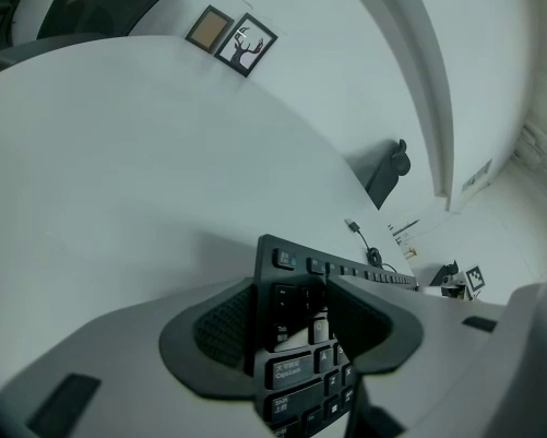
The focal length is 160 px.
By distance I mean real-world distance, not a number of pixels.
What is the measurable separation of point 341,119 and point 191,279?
0.924 m

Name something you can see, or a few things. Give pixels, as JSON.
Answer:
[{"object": "keyboard", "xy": [299, 374]}]

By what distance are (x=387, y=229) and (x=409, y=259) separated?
2445 mm

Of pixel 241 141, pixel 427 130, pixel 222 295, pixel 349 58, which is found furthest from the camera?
pixel 427 130

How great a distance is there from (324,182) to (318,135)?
498mm

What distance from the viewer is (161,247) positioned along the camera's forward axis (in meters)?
0.088

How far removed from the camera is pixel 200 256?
0.103m

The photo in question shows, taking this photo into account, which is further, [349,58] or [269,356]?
[349,58]

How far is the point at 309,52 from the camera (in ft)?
1.517

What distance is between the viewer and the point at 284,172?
246 millimetres

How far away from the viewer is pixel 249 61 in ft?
1.546

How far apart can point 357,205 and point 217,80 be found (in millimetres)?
495

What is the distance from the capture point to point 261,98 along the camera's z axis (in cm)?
43.1

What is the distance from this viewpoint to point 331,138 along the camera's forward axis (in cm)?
80.8

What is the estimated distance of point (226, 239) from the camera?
0.123 m

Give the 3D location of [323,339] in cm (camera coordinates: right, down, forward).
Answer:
(3.6, 9.2, 10.8)

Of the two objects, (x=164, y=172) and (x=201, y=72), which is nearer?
(x=164, y=172)

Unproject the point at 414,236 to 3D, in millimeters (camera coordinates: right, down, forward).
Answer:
(2292, 337, 2156)
